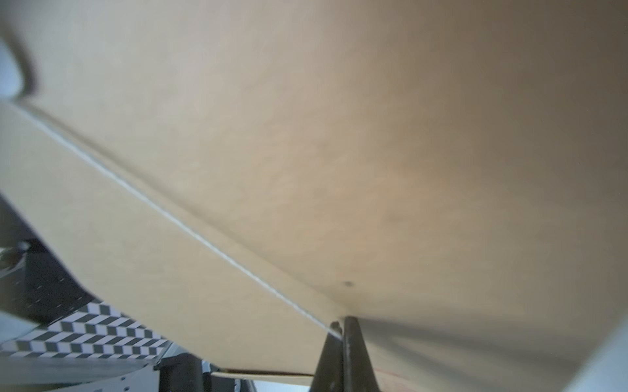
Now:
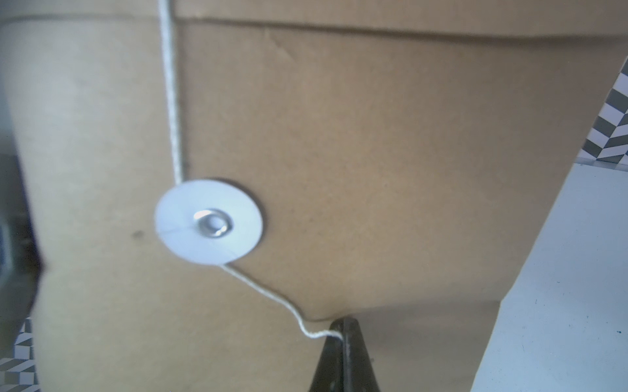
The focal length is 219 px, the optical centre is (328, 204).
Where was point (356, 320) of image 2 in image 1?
on the gripper
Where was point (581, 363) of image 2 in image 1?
out of view
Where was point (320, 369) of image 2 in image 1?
on the gripper
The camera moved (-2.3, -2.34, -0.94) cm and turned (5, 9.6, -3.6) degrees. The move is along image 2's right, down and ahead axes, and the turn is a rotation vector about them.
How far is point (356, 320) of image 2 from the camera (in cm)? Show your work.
Same point in image 1: it moves with the camera, so can't triangulate
Depth: about 9.0 cm
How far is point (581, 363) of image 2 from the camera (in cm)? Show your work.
Same point in image 1: out of view, so can't triangulate
Depth: about 24.4 cm
